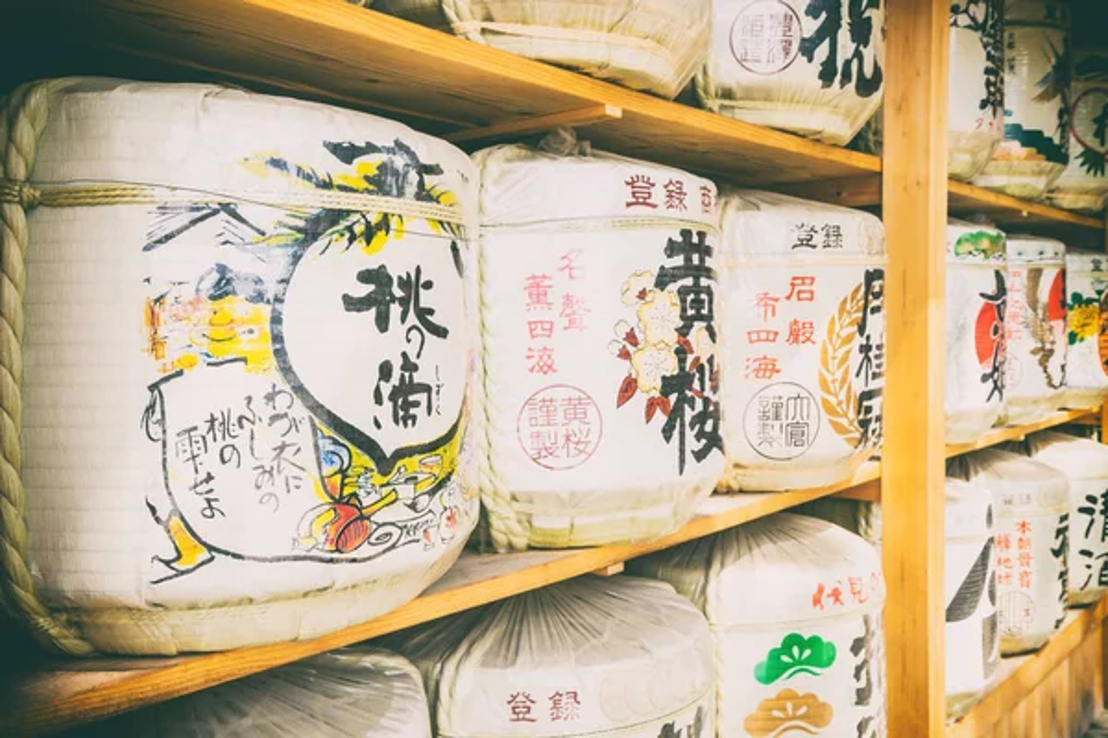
(1) Do you think the sake barrel near (595,349) or point (767,478) is closer to the camera?
Solution: The sake barrel near (595,349) is closer to the camera.
(2) Measure the sake barrel near (595,349) to point (767,478), straight line. A rough figure will do.
Solution: Roughly 0.6 meters.
(3) Work out whether point (961,58) or point (85,440) is the more distant one.
Solution: My answer is point (961,58).
(4) Camera-to-point (185,504) range? A rough figure will do.
Solution: The camera is 1.6 meters from point (185,504).
(5) Not the pixel distance, the real one: how far is point (185,504) from point (961,58)? A rough figure will do.
Solution: Approximately 2.1 meters.
